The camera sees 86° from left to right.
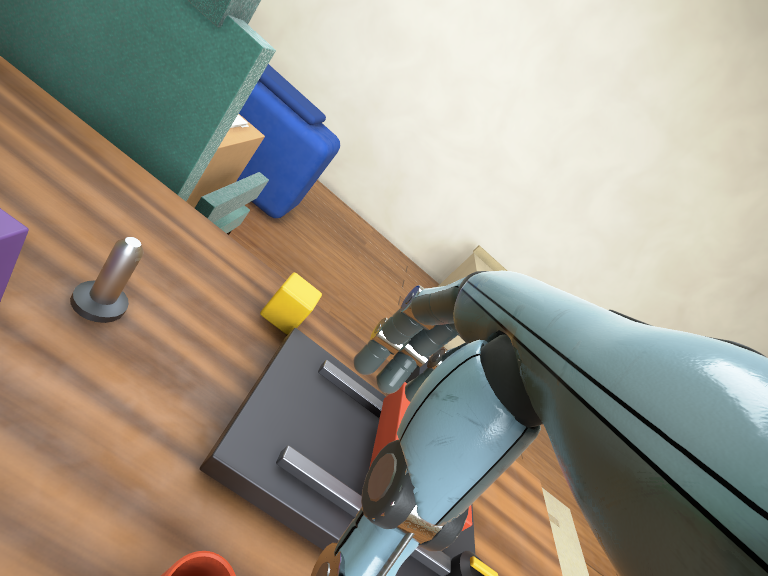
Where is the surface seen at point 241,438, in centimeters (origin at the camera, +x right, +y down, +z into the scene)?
(-12.3, 13.0, 35.3)

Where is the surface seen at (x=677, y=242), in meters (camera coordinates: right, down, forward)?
(2.117, -0.328, 2.959)

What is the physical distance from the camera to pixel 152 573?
0.272m

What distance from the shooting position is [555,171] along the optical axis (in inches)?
112.89

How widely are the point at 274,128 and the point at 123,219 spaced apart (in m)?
1.698

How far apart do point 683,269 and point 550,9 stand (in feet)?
6.695

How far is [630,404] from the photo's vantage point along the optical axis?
6.3cm

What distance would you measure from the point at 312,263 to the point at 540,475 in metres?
1.736

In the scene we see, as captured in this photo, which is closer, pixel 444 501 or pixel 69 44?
pixel 444 501

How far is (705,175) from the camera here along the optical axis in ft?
9.017

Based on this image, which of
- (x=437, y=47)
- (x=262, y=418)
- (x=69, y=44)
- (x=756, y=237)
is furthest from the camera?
(x=756, y=237)

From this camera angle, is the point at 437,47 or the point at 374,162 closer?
the point at 437,47

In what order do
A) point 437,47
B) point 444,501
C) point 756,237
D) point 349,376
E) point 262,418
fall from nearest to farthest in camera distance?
point 444,501 → point 262,418 → point 349,376 → point 437,47 → point 756,237

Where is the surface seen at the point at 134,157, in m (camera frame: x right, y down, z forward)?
(-0.402, -0.210, 0.662)

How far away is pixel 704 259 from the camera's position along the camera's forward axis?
298.3 centimetres

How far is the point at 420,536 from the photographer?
0.112m

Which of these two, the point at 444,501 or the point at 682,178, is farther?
the point at 682,178

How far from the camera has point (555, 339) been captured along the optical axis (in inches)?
3.49

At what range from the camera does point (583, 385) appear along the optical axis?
7.2 centimetres

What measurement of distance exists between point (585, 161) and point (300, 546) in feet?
10.040

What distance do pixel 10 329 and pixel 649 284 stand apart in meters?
3.631

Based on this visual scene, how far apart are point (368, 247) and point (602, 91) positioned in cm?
181.2

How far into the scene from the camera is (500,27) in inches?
100.51
